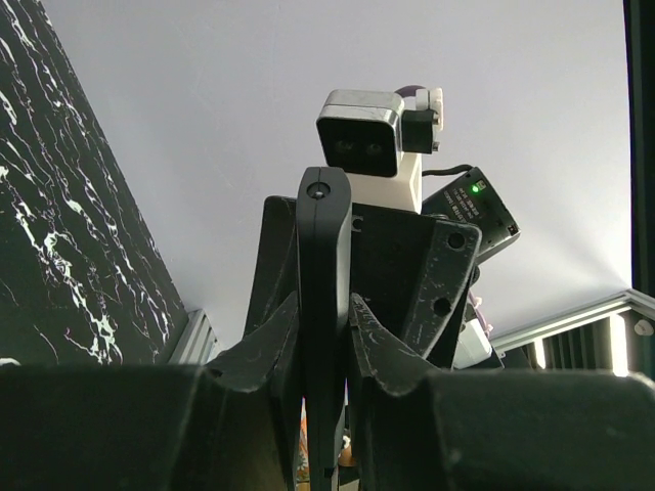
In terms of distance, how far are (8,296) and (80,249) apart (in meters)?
0.132

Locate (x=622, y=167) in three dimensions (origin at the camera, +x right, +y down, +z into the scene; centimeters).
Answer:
(60.7, -17.0, 81.5)

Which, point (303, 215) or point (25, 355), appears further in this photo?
point (25, 355)

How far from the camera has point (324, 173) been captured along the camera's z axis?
0.341ft

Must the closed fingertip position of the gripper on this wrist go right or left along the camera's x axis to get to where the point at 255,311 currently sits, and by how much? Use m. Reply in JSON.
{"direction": "left", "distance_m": 0.035}

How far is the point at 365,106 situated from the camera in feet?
0.655

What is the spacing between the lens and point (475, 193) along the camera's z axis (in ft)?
0.873

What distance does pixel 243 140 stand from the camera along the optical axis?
723mm

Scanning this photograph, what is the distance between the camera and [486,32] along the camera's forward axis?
2.321 feet

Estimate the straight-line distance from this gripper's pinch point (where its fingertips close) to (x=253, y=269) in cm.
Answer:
67.2

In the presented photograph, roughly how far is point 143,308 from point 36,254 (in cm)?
20.1

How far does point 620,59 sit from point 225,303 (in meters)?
0.897

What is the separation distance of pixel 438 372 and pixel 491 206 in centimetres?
24.7

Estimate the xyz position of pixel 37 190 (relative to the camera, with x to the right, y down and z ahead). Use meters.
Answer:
(-0.313, -0.063, 0.423)

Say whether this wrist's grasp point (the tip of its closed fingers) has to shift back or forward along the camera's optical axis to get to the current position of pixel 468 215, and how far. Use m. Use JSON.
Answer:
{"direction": "forward", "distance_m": 0.116}

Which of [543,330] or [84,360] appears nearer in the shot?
[84,360]

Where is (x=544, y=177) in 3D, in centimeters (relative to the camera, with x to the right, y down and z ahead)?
(43.9, -14.6, 80.5)

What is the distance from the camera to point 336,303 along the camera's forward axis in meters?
0.099

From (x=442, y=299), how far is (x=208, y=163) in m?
0.634

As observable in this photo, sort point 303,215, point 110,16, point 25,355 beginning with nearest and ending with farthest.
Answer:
point 303,215 < point 25,355 < point 110,16

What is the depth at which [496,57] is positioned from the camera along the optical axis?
723mm

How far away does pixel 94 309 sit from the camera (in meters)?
0.455

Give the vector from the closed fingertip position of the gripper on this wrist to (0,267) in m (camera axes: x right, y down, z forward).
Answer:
(-0.284, -0.003, 0.194)

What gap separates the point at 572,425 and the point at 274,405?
0.051 meters

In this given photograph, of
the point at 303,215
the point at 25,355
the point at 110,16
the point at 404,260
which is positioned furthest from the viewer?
the point at 110,16

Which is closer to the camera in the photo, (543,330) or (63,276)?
(63,276)

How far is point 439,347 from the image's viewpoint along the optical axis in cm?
20.1
